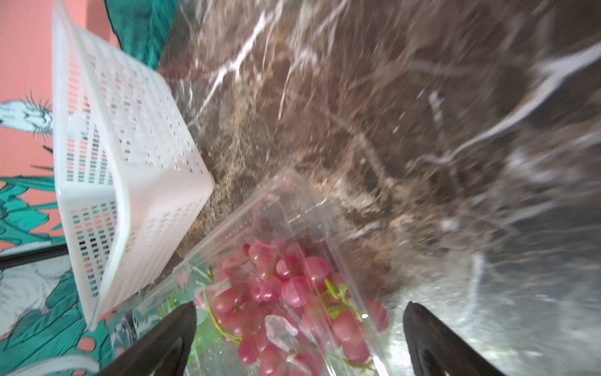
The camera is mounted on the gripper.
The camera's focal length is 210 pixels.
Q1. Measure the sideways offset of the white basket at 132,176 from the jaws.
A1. 0.130 meters left

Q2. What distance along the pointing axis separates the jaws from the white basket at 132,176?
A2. 0.089 meters

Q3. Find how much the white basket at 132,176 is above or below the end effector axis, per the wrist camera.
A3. 0.025 meters up

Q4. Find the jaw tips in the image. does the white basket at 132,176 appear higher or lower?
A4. higher

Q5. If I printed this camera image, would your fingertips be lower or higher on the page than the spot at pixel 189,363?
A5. higher

